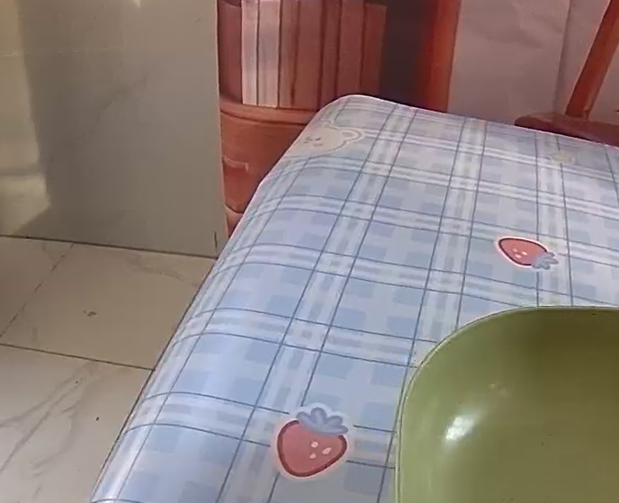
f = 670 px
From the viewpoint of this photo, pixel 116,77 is 105.9 centimetres away.
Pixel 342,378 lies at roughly 25.9 centimetres from the camera.
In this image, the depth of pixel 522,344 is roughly 18.4 centimetres.
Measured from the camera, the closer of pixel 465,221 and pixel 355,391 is pixel 355,391.
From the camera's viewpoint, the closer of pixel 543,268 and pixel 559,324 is pixel 559,324.
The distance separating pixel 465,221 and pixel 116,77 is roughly 85.6 centimetres.
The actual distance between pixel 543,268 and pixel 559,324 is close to 14.6 centimetres.
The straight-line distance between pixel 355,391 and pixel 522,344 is 8.6 centimetres.
